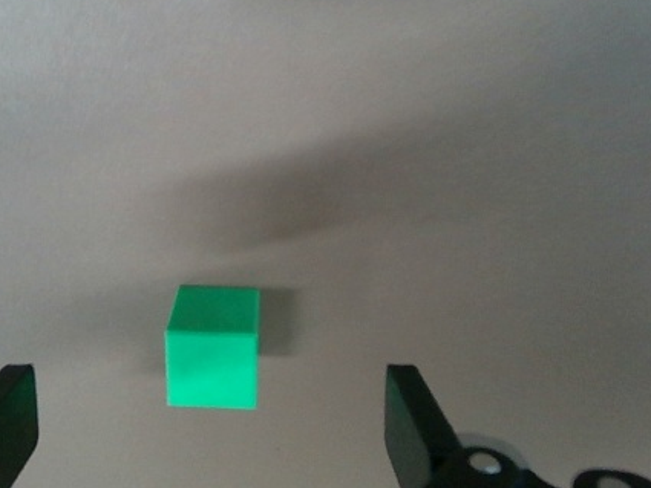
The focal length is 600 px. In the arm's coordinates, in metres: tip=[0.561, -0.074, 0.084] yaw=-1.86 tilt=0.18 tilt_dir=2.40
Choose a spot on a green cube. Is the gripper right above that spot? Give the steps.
Green cube: at (212, 329)
Spot straight below the gripper: (238, 286)
Gap right in the picture ≈ -0.008 m
Gap up in the picture ≈ -0.009 m
Picture right, in the arm's axes = (cos(yaw), sin(yaw)) = (cos(-1.86), sin(-1.86)) = (-0.285, -0.958)
Picture up, in the arm's axes = (-sin(yaw), cos(yaw)) = (0.958, -0.285)
Move = gap right × picture right + gap up × picture up = -0.008 × (-0.285, -0.958) + (-0.009) × (0.958, -0.285) = (-0.006, 0.010) m
Target = tip + move = (0.561, -0.074) + (-0.006, 0.010) = (0.555, -0.064) m
Length of the move = √((-0.006)² + 0.010²) = 0.012 m
Lined up (within 0.02 m)? 0.012 < 0.02, so yes
